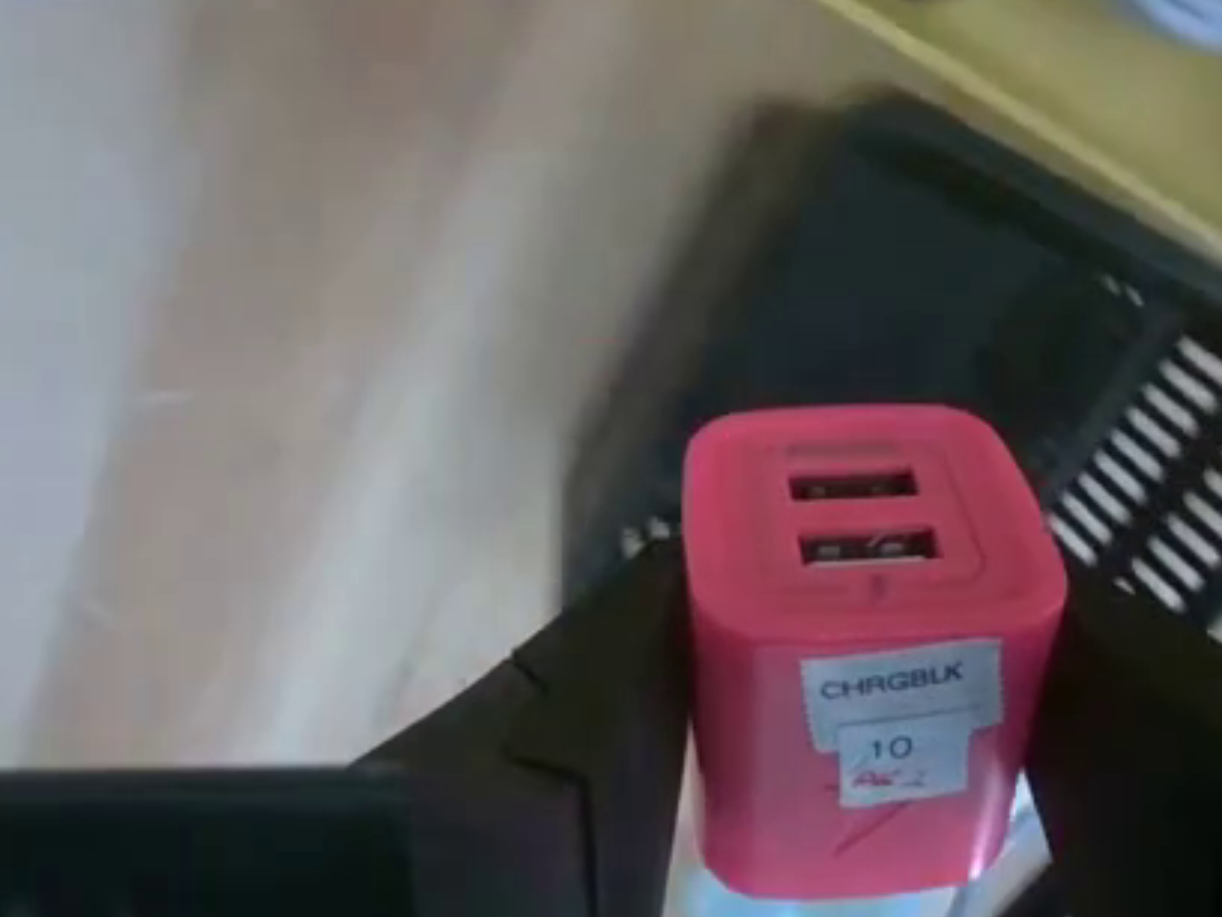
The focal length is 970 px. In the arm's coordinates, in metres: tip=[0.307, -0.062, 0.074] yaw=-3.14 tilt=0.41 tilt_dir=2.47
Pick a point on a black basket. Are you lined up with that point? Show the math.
Black basket: pixel (993, 347)
Going straight down, the gripper lands at: (849, 574)
Gap right in the picture ≈ 0.076 m
Gap up in the picture ≈ -0.036 m (as if seen from straight overhead; perspective puts the point's pixel above the landing spot)
Picture right, in the arm's axes = (cos(yaw), sin(yaw)) = (cos(-3.14), sin(-3.14)) = (-1.000, -0.002)
Picture up, in the arm's axes = (-sin(yaw), cos(yaw)) = (0.002, -1.000)
Move = gap right · picture right + gap up · picture up = 0.076 · (-1.000, -0.002) + (-0.036) · (0.002, -1.000) = (-0.076, 0.036) m
New position = tip + move = (0.307, -0.062) + (-0.076, 0.036) = (0.231, -0.026) m
Distance to move = √((-0.076)² + 0.036²) = 0.084 m
Lined up (within 0.02 m)? 0.084 ≥ 0.02, so no
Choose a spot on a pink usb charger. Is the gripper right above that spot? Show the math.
Pink usb charger: pixel (858, 646)
Going straight down, the gripper lands at: (849, 574)
Gap right in the picture ≈ -0.010 m
Gap up in the picture ≈ 0.017 m (as if seen from straight overhead; perspective puts the point's pixel below the landing spot)
Picture right, in the arm's axes = (cos(yaw), sin(yaw)) = (cos(-3.14), sin(-3.14)) = (-1.000, -0.002)
Picture up, in the arm's axes = (-sin(yaw), cos(yaw)) = (0.002, -1.000)
Move = gap right · picture right + gap up · picture up = -0.010 · (-1.000, -0.002) + 0.017 · (0.002, -1.000) = (0.010, -0.017) m
New position = tip + move = (0.307, -0.062) + (0.010, -0.017) = (0.317, -0.079) m
Distance to move = √(0.010² + (-0.017)²) = 0.01972 m
Lined up (within 0.02 m)? 0.01972 < 0.02, so yes
